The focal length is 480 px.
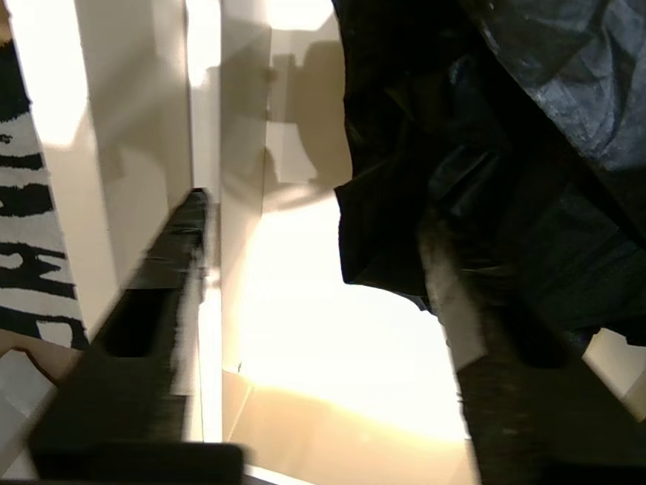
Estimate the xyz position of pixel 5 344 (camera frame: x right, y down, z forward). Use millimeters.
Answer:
(-640, 205, 908)

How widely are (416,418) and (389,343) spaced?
0.07 metres

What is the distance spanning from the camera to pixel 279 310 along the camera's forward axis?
0.30m

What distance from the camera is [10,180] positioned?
663mm

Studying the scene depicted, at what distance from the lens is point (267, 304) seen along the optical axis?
0.30 m

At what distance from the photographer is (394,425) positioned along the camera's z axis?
0.34 metres

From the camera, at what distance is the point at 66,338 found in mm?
852

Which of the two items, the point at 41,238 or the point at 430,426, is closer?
the point at 430,426

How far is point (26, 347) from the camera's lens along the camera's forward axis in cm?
90.4

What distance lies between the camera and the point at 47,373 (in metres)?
0.94

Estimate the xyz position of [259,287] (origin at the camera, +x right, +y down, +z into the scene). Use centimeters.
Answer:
(-3.9, 2.8, 29.5)

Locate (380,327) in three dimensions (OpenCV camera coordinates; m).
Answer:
(0.034, 0.051, 0.293)

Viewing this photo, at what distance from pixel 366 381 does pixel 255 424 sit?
0.08 m

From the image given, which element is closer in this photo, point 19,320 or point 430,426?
point 430,426

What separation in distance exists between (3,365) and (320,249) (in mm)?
916

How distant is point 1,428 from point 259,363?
821 millimetres

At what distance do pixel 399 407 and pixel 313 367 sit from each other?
0.209 ft

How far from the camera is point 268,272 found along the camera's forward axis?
28.6 centimetres

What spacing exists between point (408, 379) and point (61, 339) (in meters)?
0.78

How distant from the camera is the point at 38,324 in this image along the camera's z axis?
844 millimetres
